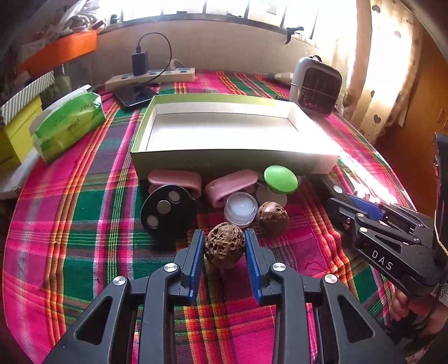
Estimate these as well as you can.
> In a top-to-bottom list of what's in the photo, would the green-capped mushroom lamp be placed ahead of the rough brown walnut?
yes
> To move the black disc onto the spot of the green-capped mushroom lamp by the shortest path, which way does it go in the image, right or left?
right
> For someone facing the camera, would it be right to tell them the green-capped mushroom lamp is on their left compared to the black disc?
yes
